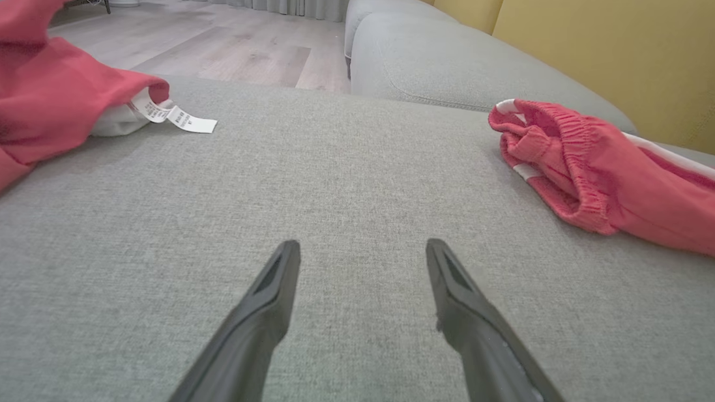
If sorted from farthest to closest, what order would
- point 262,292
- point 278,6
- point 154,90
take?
1. point 278,6
2. point 154,90
3. point 262,292

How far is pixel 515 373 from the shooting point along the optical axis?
6.0 centimetres

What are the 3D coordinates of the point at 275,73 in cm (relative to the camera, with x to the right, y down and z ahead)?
(-41.0, -63.6, 164.8)

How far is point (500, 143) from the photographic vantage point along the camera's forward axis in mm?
276

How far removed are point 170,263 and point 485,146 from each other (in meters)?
0.263

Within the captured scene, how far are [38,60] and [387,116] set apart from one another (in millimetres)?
270

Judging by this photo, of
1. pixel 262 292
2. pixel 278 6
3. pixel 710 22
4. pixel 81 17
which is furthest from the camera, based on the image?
pixel 278 6

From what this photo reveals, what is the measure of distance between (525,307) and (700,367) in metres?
0.093

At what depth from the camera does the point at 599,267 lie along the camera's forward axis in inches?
7.22

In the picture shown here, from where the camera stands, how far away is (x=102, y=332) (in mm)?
124

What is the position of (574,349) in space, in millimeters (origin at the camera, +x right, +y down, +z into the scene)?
(103, 70, 142)

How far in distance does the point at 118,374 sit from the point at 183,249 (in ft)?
0.201

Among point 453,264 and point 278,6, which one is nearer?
point 453,264

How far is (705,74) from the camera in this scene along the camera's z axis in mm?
579

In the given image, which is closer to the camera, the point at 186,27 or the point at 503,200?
the point at 503,200

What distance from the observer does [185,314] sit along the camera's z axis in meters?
0.134

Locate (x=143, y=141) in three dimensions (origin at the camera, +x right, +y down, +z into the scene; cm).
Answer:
(-15.6, -4.4, 23.4)

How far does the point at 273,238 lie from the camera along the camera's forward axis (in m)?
0.171

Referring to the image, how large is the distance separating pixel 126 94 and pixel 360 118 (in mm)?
188

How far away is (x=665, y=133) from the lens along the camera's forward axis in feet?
2.120

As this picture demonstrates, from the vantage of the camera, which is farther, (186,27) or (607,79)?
(186,27)

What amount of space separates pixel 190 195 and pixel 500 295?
183 millimetres

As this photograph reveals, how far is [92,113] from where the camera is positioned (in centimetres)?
20.2
